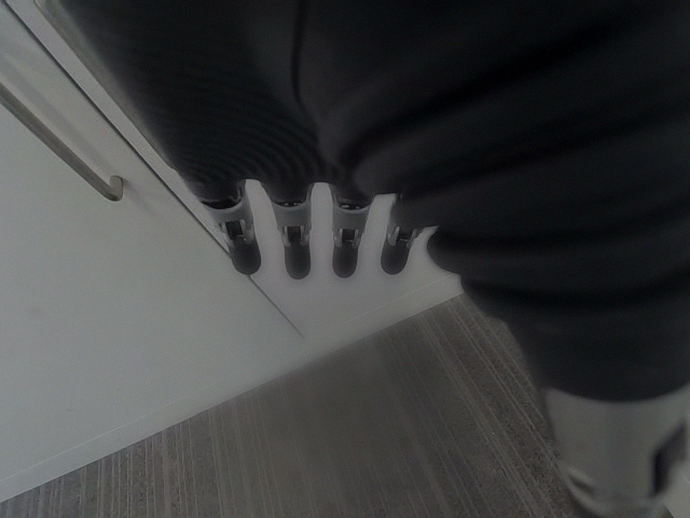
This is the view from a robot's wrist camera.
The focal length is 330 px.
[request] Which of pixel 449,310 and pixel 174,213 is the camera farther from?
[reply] pixel 449,310
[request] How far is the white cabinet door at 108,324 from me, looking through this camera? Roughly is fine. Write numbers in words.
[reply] forty-three centimetres
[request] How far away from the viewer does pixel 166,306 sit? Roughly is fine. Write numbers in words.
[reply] forty-four centimetres
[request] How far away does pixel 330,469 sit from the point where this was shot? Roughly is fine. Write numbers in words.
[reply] fifty-three centimetres
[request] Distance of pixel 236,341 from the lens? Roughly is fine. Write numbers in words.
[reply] fifty-three centimetres
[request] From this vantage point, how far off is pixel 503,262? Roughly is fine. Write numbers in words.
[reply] seven centimetres
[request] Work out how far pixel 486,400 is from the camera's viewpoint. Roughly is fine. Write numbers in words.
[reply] fifty-two centimetres
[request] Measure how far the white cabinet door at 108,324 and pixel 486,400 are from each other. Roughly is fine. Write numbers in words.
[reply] fifty-six centimetres
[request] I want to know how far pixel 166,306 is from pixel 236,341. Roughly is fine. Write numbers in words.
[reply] thirteen centimetres
